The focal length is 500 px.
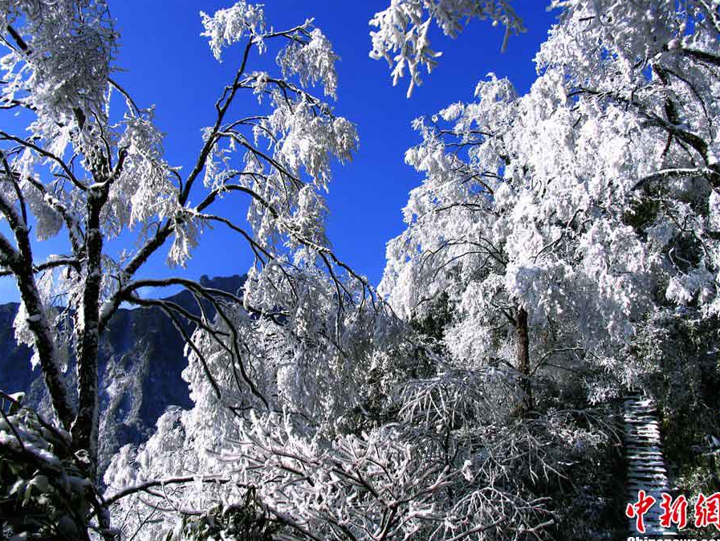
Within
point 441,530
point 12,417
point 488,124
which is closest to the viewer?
point 12,417

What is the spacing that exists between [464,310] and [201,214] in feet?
20.5

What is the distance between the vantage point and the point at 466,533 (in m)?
2.78

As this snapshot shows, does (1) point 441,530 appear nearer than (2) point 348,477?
No

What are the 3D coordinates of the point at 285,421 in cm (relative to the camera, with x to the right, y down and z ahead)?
(-46, 93, 311)

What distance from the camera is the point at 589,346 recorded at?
719 cm

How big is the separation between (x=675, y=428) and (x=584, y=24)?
25.7 ft

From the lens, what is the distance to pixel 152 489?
3307mm

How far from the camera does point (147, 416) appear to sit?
36.9 m

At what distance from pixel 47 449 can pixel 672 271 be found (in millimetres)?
8521

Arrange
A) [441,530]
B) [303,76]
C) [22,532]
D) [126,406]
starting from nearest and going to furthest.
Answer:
[22,532] < [441,530] < [303,76] < [126,406]

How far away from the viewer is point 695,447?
907cm

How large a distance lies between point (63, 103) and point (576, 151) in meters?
5.69

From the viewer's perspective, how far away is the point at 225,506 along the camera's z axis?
89.3 inches

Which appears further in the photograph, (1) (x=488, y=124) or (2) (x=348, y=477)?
(1) (x=488, y=124)

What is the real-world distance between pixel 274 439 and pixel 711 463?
7813 millimetres

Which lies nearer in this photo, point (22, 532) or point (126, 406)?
point (22, 532)

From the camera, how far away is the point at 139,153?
407 cm

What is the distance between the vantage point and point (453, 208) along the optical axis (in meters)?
9.93

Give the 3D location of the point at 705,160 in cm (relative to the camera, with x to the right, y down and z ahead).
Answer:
(395, -125, 573)

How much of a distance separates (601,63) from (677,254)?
13.8ft

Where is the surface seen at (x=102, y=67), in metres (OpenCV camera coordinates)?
(-1.65, -1.30, 3.21)

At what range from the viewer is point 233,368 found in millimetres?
5445
